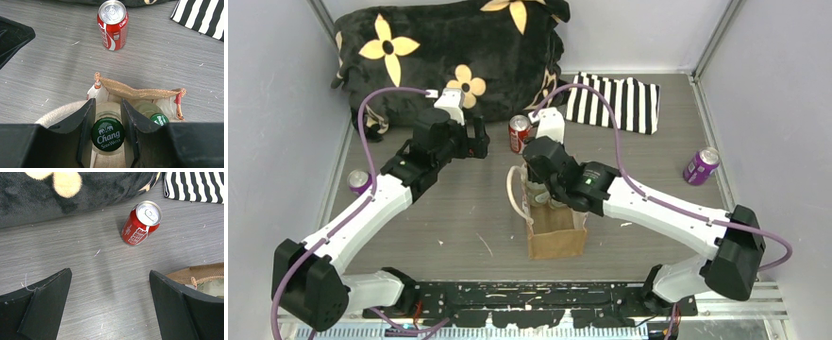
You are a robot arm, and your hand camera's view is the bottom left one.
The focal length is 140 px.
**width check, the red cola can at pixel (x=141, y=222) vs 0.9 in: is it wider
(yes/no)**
yes

